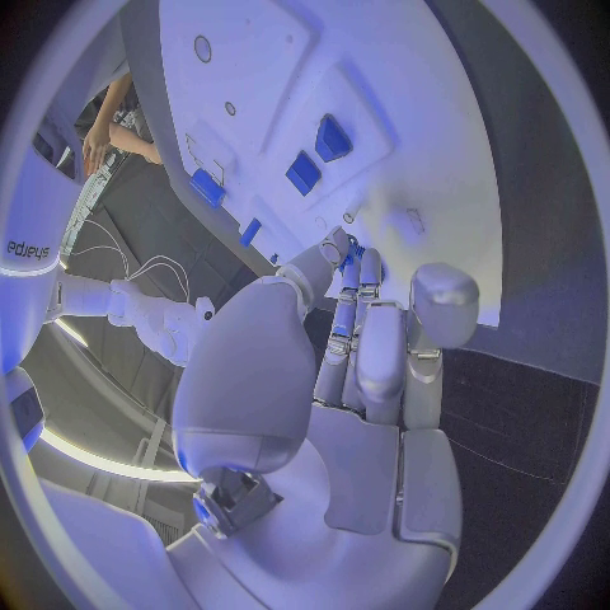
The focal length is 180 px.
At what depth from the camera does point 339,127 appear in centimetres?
8.0

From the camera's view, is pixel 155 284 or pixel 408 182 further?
pixel 155 284

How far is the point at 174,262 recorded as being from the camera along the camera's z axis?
3.211 ft

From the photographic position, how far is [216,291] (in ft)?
3.884

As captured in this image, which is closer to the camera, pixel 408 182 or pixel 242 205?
pixel 408 182

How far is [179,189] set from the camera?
1.510 feet

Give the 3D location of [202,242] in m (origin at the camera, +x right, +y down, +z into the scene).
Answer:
(-0.768, -0.375, 1.086)

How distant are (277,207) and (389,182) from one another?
148mm

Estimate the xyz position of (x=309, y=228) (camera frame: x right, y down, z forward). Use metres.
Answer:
(0.001, -0.077, 0.202)

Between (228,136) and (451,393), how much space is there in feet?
2.667

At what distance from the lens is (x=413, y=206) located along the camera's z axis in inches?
3.92

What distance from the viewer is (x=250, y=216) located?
272mm

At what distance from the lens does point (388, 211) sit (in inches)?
4.61

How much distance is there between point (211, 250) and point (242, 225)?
997 millimetres

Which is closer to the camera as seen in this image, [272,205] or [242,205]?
[272,205]

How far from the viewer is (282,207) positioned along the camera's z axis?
200mm

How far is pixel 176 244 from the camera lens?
98.2 cm

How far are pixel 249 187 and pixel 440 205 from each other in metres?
0.221

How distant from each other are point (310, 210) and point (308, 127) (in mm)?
82

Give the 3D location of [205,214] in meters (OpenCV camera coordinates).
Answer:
(-0.359, -0.258, 0.506)

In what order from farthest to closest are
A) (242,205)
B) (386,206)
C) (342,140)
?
(242,205) > (386,206) > (342,140)

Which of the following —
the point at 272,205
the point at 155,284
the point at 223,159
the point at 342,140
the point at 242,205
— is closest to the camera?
the point at 342,140

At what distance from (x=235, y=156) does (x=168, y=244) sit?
1.210m
